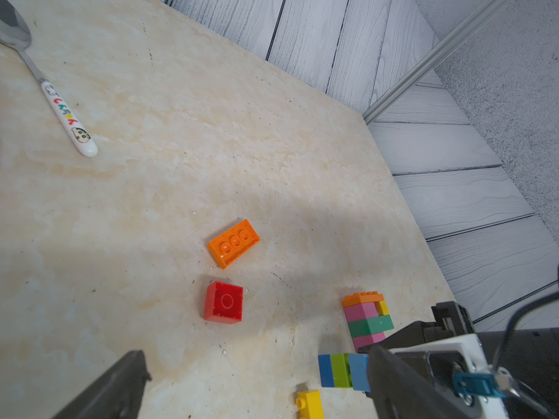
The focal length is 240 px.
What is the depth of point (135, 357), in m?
0.085
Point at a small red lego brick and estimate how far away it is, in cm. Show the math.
Location: (223, 310)
Endpoints: (206, 300), (242, 304)
Apparent size = √((242 − 206)² + (304 − 300)²) = 36 px
Real size ≈ 3.6 cm
Depth = focal length × real size ÷ apparent size = 240 × 3.6 ÷ 36 = 24.0 cm
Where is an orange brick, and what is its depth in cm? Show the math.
Location: (228, 247)
Endpoints: (225, 232), (241, 255)
Apparent size = √((241 − 225)² + (255 − 232)²) = 28 px
Real size ≈ 3.1 cm
Depth = focal length × real size ÷ apparent size = 240 × 3.1 ÷ 28 = 26.6 cm
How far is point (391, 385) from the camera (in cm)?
7.6
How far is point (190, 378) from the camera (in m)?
0.202
